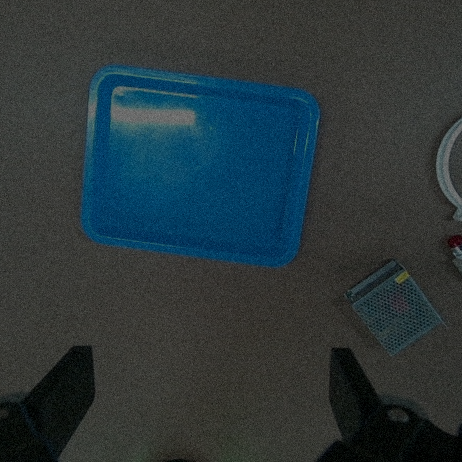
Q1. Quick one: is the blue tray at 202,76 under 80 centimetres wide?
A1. yep

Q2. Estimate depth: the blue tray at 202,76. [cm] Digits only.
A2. 59.9

